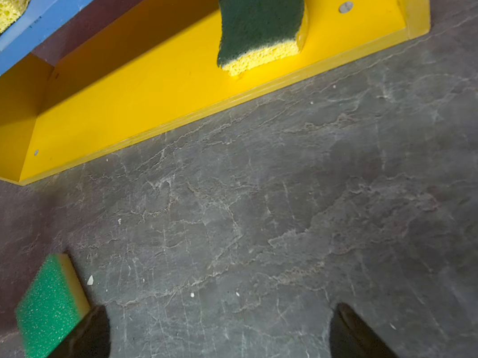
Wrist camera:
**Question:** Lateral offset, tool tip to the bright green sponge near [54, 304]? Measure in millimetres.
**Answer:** Roughly 149 millimetres to the left.

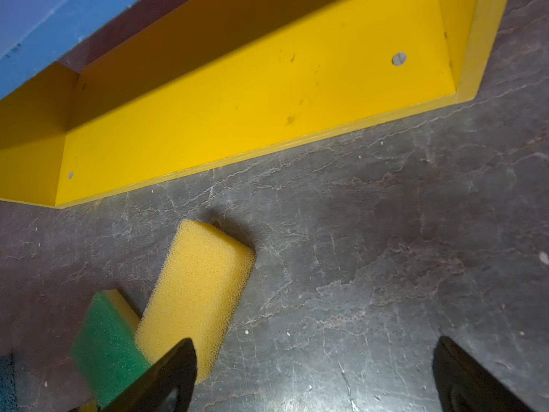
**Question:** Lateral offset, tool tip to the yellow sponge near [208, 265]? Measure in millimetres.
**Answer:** Roughly 82 millimetres to the left.

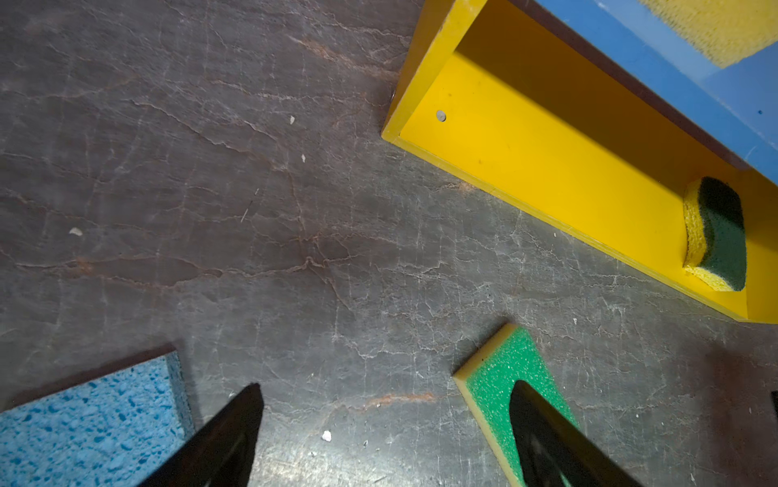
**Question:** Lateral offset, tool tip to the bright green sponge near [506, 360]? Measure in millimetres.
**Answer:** Roughly 93 millimetres to the right.

